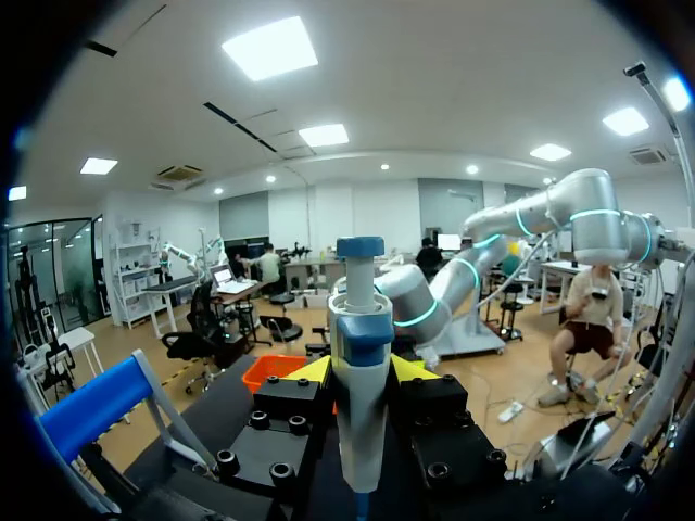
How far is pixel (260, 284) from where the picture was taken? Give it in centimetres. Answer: 229.4 cm
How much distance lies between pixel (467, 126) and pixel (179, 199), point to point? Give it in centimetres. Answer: 594.4 cm
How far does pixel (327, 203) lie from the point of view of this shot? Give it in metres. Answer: 5.057 m
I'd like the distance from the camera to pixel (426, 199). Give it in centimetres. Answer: 505.6 cm
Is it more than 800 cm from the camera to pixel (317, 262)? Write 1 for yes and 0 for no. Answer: 0
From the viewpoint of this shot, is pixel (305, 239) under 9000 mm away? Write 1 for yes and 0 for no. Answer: 1
